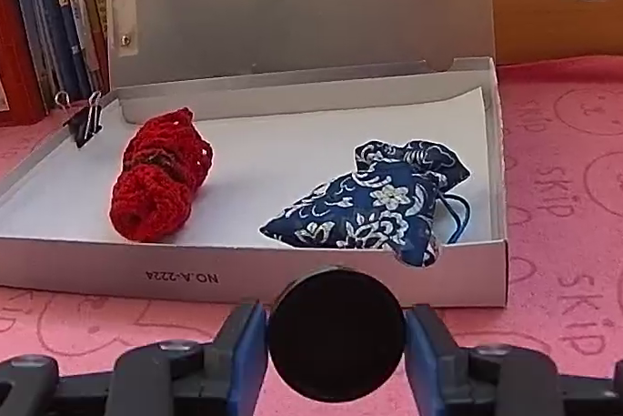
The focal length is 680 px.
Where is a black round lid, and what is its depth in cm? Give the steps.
Location: (337, 345)
Edge pixels: (317, 274), (358, 399)
Span in pixels = √((358 − 317)² + (399 − 274)²) = 132 px
Real span ≈ 2.5 cm
Depth = focal length × real span ÷ span in pixels = 680 × 2.5 ÷ 132 = 12.9 cm
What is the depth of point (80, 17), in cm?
56.7
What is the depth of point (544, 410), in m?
0.077
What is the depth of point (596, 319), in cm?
26.7
